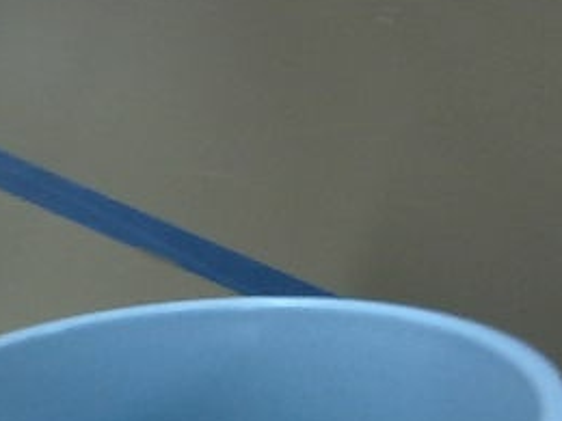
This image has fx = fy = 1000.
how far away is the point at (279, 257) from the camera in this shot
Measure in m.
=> Depth: 0.275 m.
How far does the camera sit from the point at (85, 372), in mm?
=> I'd estimate 140 mm.
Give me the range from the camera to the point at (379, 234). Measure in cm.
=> 28.0 cm.
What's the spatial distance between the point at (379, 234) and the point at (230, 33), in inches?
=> It's about 2.7 in.
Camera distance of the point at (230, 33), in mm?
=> About 284 mm.
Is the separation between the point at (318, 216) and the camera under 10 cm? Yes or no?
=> no
